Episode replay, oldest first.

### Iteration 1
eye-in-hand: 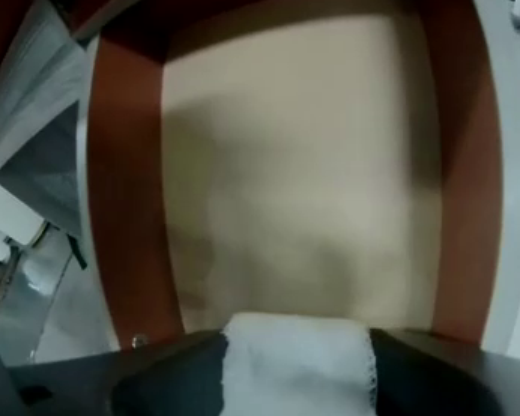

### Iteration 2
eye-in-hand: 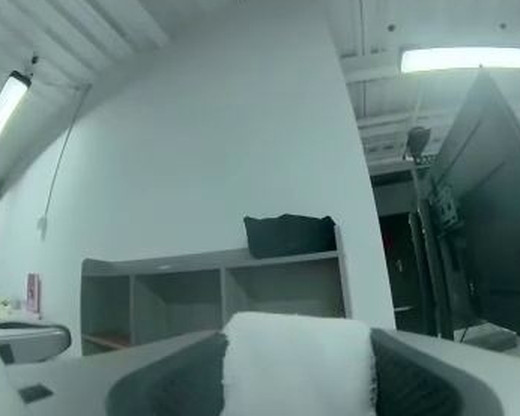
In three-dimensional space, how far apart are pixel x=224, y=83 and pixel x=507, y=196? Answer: 41.9 inches
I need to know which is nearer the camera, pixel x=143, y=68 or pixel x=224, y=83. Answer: pixel x=224, y=83
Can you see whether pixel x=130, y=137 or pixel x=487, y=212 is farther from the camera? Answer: pixel x=130, y=137
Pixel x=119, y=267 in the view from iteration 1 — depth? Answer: 5.7 inches
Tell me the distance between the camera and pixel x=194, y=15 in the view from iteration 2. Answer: 51.4 inches
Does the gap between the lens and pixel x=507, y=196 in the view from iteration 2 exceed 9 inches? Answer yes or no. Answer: yes
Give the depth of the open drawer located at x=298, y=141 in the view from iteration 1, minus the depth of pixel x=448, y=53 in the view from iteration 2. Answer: -32.5 inches
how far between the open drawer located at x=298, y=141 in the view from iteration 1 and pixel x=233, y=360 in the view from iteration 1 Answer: 4.6 inches
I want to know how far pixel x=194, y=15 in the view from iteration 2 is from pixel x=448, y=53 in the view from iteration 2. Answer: 66.7 inches
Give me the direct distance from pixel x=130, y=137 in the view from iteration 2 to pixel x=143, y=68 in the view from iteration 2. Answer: 24.8 inches
